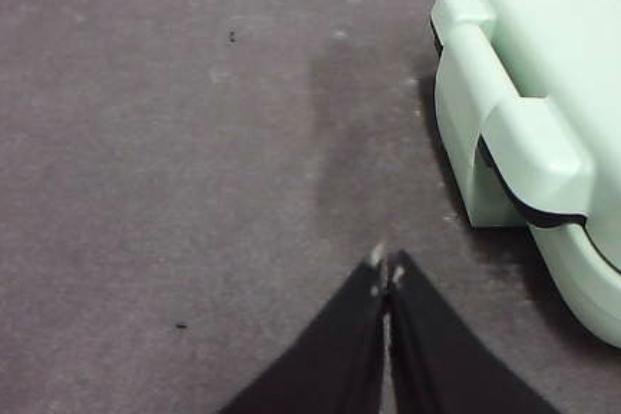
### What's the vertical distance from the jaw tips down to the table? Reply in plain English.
The fingertips are 4.7 inches off the table.

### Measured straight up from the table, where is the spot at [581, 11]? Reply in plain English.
Relative to the table, the height of the spot at [581, 11] is 3.4 inches.

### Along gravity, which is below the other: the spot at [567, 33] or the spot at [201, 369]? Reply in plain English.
Of the spot at [567, 33] and the spot at [201, 369], the spot at [201, 369] is lower.

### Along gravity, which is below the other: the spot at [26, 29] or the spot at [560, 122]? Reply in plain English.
The one that's lower is the spot at [26, 29].

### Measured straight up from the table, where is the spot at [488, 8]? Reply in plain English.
Measured up from the table, the spot at [488, 8] is at 3.1 inches.

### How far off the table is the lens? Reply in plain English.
The lens's height over the table is 8.3 inches.

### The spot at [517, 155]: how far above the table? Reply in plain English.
Relative to the table, the height of the spot at [517, 155] is 2.8 inches.

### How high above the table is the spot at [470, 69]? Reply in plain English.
The spot at [470, 69] is 2.8 inches above the table.

